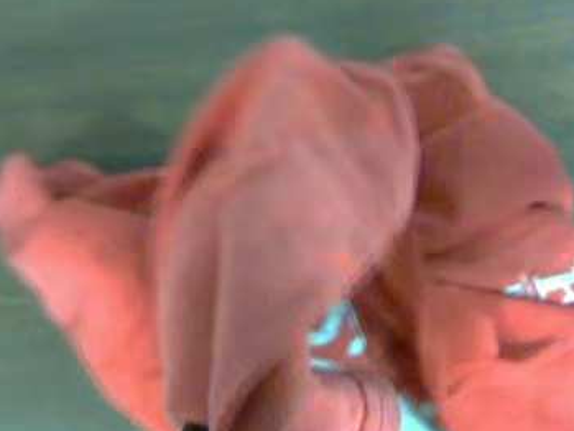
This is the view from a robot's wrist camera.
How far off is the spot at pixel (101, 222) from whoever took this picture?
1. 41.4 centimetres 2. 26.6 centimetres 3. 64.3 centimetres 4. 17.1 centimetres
2.
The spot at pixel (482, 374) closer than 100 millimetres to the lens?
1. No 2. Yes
1.
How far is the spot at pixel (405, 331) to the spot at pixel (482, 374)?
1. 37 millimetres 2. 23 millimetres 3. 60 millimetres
1.
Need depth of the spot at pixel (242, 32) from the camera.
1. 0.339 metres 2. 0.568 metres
1.
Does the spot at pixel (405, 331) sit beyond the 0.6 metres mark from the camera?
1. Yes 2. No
2.
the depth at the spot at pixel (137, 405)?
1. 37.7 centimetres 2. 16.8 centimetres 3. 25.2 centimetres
3.
